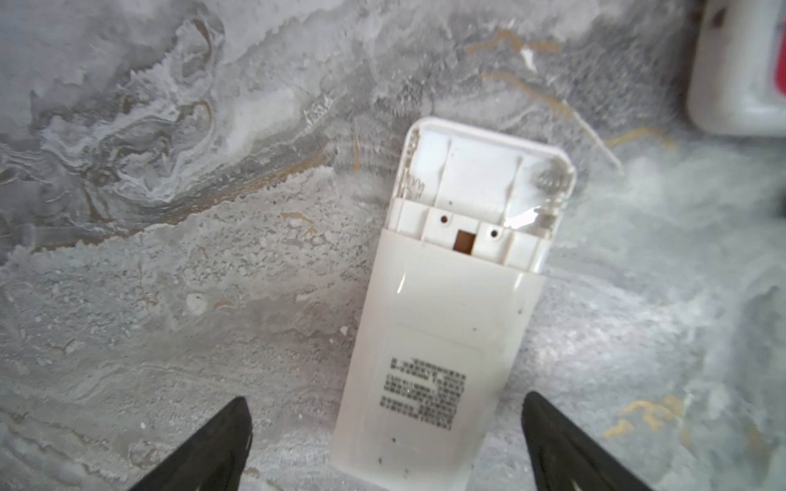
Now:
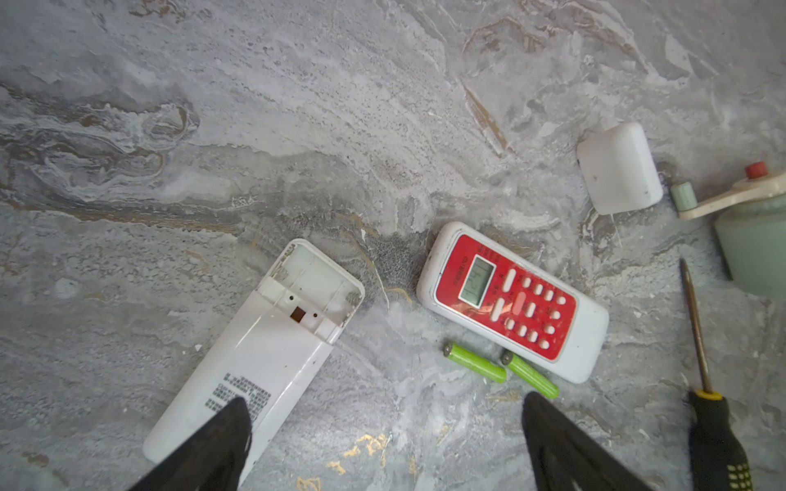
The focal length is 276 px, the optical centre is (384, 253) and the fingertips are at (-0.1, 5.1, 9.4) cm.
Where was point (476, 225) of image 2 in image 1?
out of view
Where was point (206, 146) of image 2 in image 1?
[245, 55]
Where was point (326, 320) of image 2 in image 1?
[517, 236]
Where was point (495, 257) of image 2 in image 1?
out of view
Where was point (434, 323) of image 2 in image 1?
[748, 166]
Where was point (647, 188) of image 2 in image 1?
out of view
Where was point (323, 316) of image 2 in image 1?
[510, 231]
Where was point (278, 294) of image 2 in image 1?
[422, 221]
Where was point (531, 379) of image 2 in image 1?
out of view
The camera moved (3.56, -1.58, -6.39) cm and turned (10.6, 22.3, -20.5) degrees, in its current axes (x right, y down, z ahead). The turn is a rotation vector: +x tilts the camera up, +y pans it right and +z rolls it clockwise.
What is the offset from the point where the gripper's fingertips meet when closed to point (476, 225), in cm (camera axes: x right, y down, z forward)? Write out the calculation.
Same point in image 1: out of view, so can't triangulate
Depth ≈ 18.9 cm
Right of the camera = (x - centre x) × depth / focal length = (476 - 384) × 18.9 / 276 = 6.3 cm
Down from the camera = (y - centre y) × depth / focal length = (225 - 253) × 18.9 / 276 = -1.9 cm
From the fingertips = (right, down, depth) - fingertips = (6.3, -1.9, 18.9) - (-0.1, 5.1, 9.4) = (6.4, -7.0, 9.5) cm
Between the fingers? no
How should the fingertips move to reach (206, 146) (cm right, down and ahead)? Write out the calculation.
Same point in image 1: (245, 55)
Lens distortion: small
Without the rotation = (245, 55) rotated by (-10.6, -22.3, 20.5) degrees = (197, 29)
Shift in y = 29 - 146 = -117 px
Pixels from centre = 29 - 253 = -224 px
Depth = (focal length × move down - pixels from centre × move ahead) / shift = (276 × (-1.58) - (-224) × (-6.39)) / (-117) = (-436.08 - 1431.36) / (-117) = -1867.44 / (-117) = 16.0 cm
Right of the camera ≈ -10.3 cm
Down from the camera ≈ -5.8 cm
From the fingertips = (right, down, depth) - fingertips = (-10.3, -5.8, 16.0) - (-0.1, 5.1, 9.4) = (-10.2, -10.9, 6.6) cm
Between the fingers? no
